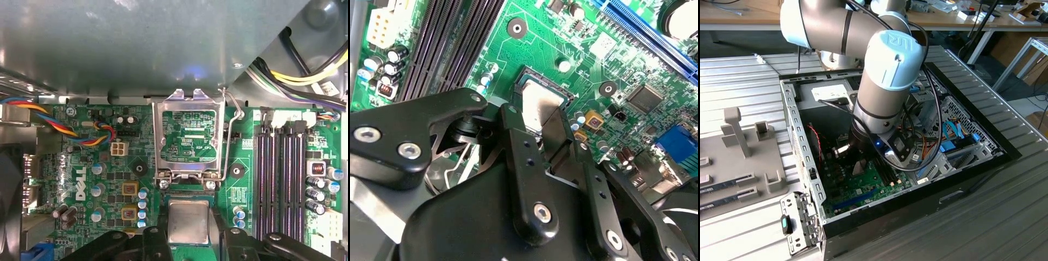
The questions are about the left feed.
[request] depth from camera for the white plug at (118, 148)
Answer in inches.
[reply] The depth is 6.2 inches.
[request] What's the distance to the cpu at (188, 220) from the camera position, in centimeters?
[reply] Around 15.9 centimeters.
